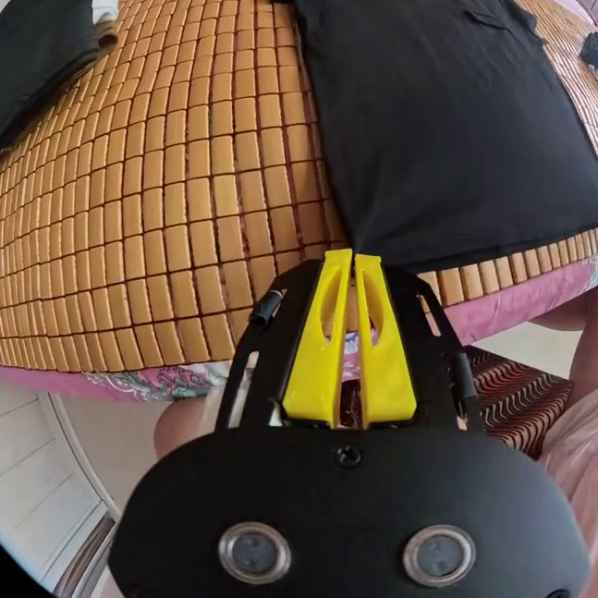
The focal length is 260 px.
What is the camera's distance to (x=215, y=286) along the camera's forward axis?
0.276 meters

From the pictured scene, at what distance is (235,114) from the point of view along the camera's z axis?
10.34 inches

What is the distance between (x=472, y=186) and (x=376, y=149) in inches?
5.35

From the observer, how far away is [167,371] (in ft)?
0.952

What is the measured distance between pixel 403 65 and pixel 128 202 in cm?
40.4

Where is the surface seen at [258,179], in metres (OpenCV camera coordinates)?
(-0.049, -0.128, 0.269)

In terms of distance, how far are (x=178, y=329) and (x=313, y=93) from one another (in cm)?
31.8

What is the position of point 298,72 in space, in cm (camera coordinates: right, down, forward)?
(-1.8, -28.9, 25.8)

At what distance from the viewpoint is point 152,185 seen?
269 millimetres

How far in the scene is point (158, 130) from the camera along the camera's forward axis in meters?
0.264

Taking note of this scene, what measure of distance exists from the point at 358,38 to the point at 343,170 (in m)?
0.222

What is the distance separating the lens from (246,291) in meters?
0.276

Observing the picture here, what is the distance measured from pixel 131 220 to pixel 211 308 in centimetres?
14.2

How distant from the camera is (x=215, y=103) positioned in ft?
0.858

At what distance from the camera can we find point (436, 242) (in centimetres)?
26.4

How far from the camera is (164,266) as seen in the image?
0.901ft

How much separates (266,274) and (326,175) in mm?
127

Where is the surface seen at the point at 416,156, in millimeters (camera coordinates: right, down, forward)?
(135, -167, 255)
